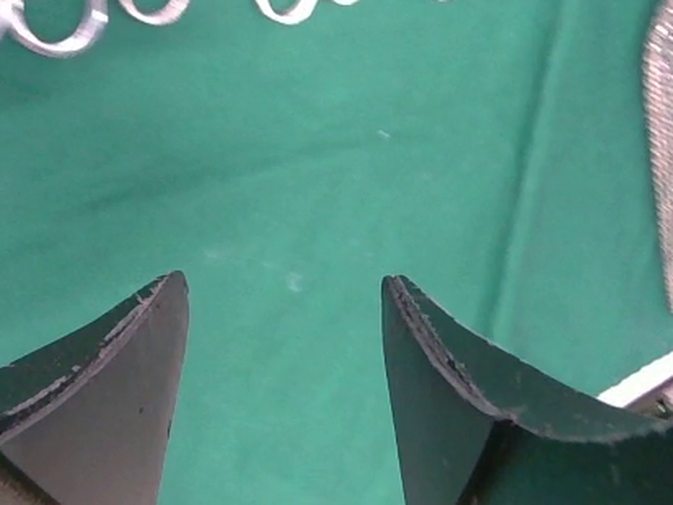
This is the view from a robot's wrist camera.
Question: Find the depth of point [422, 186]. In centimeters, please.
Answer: 30.4cm

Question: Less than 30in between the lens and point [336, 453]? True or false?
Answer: true

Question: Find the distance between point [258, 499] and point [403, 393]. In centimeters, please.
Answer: 25.4cm

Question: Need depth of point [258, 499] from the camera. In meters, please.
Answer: 0.347m

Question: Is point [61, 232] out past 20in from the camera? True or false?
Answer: false

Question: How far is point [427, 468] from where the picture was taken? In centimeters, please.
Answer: 9.9cm

